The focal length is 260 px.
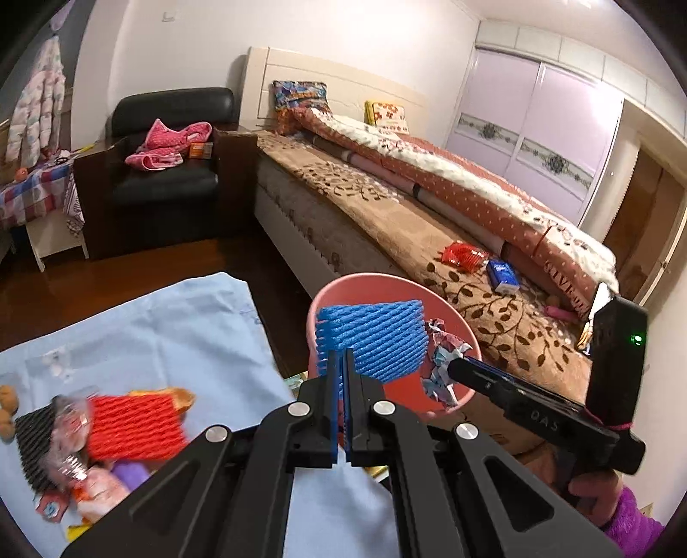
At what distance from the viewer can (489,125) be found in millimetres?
2070

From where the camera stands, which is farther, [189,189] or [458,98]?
[458,98]

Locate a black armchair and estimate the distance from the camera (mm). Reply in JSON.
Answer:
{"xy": [172, 172], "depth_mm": 968}

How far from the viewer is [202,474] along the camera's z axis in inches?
1.93

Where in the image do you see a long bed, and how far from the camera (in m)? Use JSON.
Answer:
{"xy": [429, 215], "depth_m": 0.691}

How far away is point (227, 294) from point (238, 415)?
0.526ft

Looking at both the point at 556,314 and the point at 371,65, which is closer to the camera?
the point at 556,314

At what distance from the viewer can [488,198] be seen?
22.20 inches

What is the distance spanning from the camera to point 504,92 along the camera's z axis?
174.9 centimetres

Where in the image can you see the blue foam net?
(372, 341)

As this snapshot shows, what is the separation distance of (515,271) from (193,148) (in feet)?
5.05

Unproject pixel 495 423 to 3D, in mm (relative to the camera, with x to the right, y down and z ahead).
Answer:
(290, 247, 392)

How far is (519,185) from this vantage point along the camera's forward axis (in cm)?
202.2

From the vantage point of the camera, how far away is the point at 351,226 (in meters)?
0.66

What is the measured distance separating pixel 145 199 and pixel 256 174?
557 millimetres

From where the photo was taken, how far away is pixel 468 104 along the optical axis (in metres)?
2.16

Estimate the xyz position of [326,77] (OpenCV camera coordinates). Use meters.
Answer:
(-0.109, -1.509, 1.418)

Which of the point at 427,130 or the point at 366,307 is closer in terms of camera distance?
the point at 366,307

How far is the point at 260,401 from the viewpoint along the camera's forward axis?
23.3 cm

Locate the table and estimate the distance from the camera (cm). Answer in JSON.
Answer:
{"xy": [172, 318], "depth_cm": 26.8}

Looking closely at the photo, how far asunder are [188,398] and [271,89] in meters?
1.83
